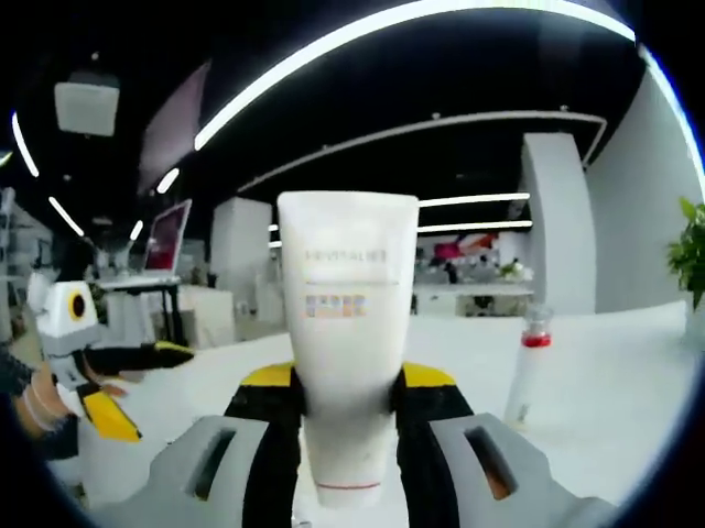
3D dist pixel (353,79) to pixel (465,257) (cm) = 407.8
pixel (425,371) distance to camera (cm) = 9.6
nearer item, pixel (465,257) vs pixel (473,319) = pixel (473,319)
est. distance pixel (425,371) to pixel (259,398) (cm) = 7.2
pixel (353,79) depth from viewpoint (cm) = 180.8
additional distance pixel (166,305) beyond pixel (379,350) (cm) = 115.7
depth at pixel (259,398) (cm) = 6.8
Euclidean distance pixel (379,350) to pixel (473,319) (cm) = 94.3
